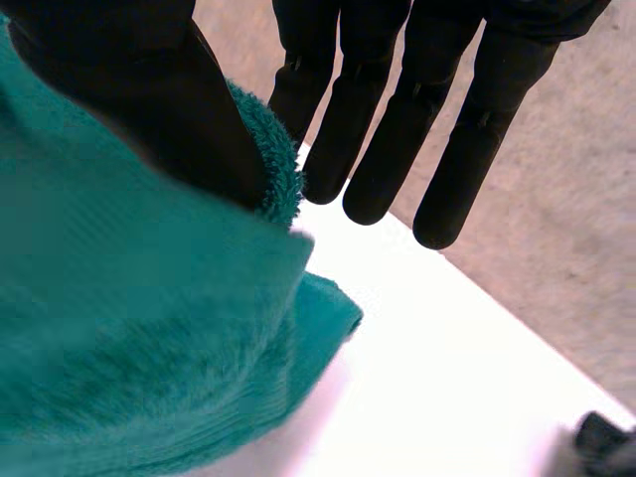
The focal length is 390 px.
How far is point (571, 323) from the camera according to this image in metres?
0.603

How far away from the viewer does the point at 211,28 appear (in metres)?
0.832

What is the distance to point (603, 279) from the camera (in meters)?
0.569

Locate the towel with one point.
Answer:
[130,329]

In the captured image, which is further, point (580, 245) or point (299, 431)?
point (580, 245)

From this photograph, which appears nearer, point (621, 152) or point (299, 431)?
point (299, 431)

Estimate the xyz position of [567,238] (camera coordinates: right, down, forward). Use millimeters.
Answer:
(379, 6, 580)

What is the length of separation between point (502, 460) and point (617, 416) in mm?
319

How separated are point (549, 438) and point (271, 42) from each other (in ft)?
2.527

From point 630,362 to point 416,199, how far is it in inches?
15.78

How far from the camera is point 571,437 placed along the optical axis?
447 mm

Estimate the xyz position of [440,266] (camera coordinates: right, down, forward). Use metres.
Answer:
(0.205, 0.051, 0.635)

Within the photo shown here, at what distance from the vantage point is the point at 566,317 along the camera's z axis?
23.84 inches

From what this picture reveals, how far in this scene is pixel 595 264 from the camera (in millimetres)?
570

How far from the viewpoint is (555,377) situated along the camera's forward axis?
21.61 inches

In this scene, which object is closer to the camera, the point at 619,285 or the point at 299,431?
the point at 299,431

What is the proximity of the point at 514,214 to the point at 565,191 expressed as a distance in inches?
2.99

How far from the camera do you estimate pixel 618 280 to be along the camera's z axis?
1.839 feet
